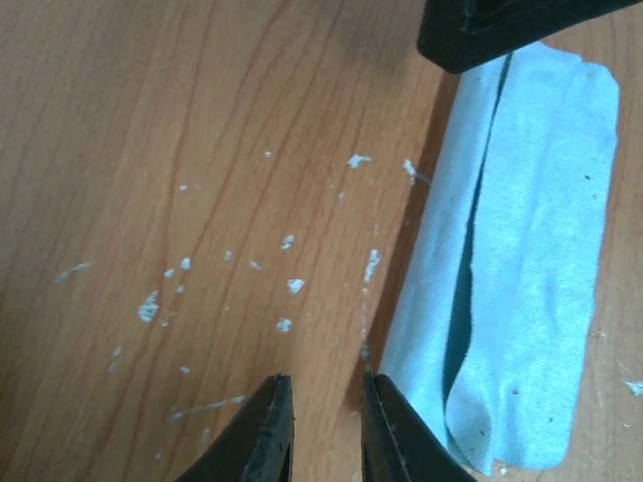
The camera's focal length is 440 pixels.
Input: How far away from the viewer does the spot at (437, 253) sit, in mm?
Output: Maybe 126 millimeters.
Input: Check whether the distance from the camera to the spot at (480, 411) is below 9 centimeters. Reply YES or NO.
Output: NO
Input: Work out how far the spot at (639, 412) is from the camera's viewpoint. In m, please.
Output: It's about 0.133 meters away.
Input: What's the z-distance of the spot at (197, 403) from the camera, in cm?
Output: About 12.4 centimeters.
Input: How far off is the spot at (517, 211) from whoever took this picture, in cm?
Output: Depth: 13.0 centimeters.
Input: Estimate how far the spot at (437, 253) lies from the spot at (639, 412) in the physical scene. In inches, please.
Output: Close to 3.2 inches.
